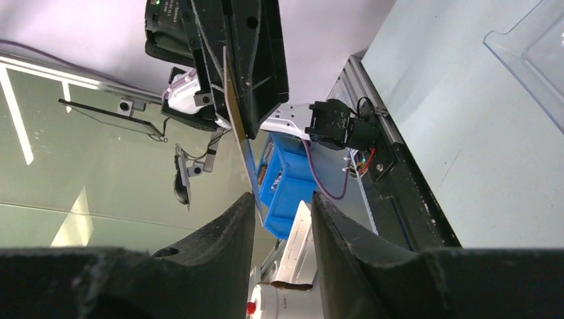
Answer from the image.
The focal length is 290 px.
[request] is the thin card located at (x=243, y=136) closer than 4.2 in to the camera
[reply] nope
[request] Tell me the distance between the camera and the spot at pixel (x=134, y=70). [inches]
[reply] 31.3 in
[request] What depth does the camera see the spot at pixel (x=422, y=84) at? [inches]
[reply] 19.8 in
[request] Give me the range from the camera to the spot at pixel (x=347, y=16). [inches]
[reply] 28.4 in
